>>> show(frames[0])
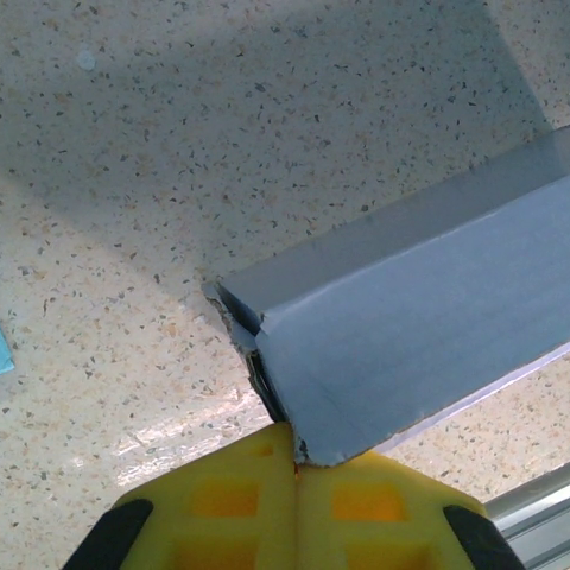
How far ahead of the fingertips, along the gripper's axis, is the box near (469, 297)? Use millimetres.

Looks like 11 mm.

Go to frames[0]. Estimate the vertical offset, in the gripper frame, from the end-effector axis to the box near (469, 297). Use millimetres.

Should be 31 mm up.

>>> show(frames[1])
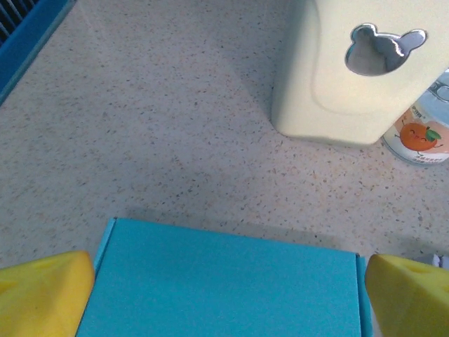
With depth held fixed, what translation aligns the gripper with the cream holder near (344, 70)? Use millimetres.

Adjust 86 mm to the right and 45 mm up.

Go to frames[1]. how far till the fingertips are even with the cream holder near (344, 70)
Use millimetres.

Roughly 150 mm.

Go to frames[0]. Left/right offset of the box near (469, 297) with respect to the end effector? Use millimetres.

Should be 33 mm to the right.

